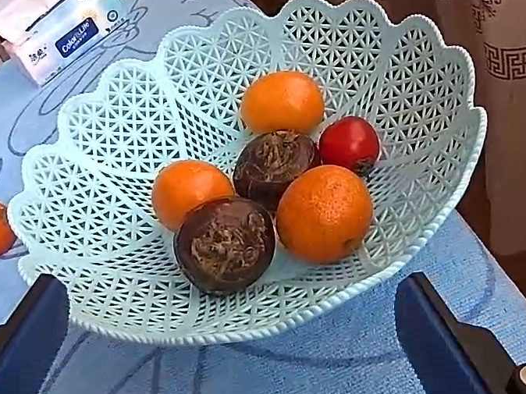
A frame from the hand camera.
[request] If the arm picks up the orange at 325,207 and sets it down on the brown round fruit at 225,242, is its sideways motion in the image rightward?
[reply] no
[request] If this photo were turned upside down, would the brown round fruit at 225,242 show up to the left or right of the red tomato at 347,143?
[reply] right
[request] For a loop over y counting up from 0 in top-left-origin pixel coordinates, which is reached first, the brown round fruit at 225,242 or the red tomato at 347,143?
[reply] the red tomato
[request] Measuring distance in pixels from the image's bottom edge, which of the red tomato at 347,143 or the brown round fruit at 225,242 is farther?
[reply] the red tomato
